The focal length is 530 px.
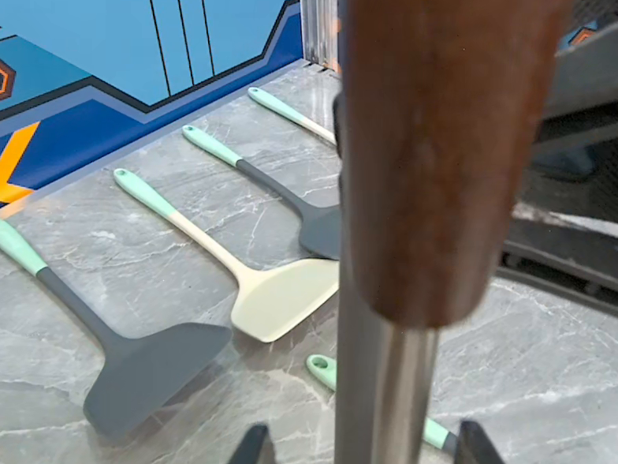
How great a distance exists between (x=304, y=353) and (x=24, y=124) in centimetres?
39.2

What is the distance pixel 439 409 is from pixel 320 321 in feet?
0.371

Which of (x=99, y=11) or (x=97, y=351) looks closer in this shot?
(x=97, y=351)

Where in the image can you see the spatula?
[463,13]

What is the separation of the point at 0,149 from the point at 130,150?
0.433 ft

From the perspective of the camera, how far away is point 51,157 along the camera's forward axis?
0.627 meters

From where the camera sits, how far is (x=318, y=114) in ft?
2.211

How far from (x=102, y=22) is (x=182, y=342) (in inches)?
14.72

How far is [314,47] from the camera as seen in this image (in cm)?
83.2

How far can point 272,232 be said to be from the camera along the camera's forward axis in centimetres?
52.4

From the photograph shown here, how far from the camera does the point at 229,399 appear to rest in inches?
15.86

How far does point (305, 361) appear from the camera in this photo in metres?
0.418

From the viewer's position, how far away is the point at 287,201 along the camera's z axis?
55.3 cm

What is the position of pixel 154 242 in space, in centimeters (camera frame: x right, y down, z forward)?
(-14.2, 0.6, 52.4)

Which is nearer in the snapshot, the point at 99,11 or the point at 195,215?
the point at 195,215

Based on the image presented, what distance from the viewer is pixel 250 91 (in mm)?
718

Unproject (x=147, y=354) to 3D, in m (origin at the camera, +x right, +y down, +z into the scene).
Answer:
(-0.114, 0.079, 0.414)

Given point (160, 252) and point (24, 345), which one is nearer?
point (24, 345)
